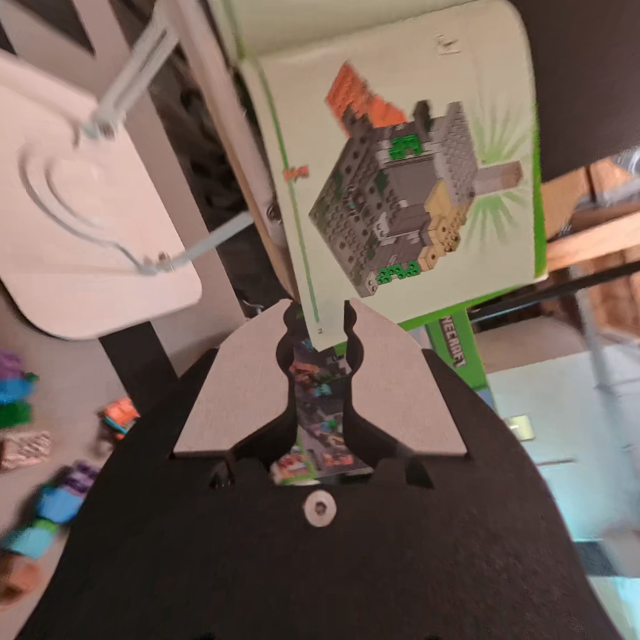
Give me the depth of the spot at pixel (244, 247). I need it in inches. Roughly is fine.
74 in
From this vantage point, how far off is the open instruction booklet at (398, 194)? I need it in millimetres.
159 mm
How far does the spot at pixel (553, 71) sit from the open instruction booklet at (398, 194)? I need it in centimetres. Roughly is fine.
15 cm
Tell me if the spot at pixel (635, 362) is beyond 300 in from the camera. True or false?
False
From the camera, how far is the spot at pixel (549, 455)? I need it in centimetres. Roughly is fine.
413 cm
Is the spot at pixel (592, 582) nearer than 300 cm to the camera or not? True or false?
False
